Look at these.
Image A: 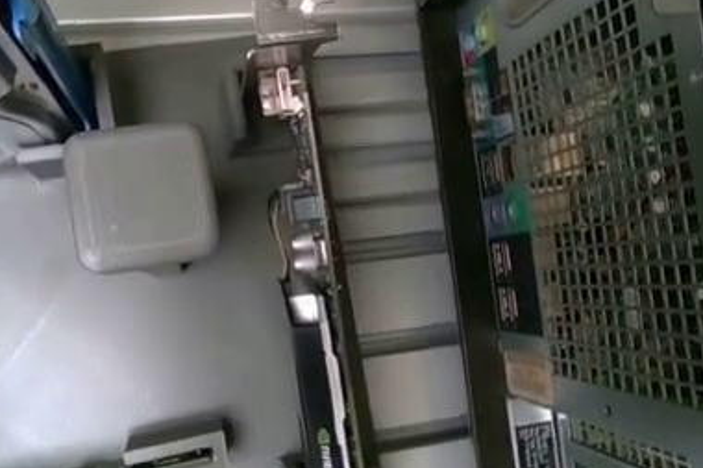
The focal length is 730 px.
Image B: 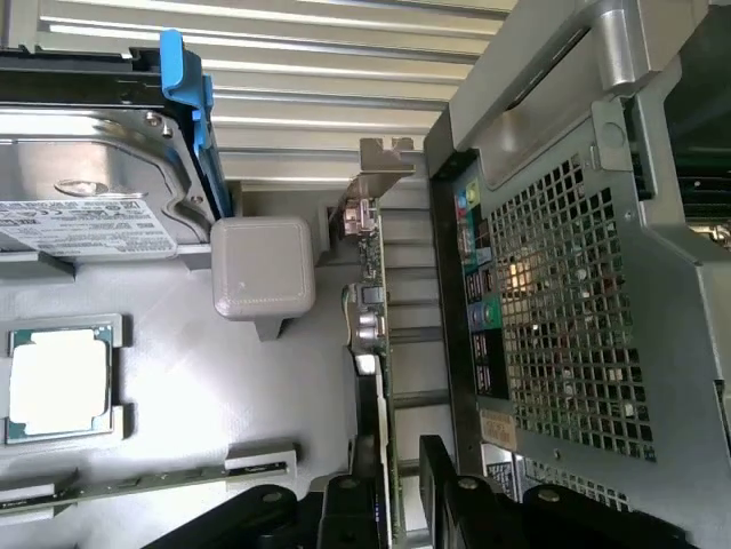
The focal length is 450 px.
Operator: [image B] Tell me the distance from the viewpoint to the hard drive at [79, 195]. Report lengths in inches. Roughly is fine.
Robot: Close to 6 inches.
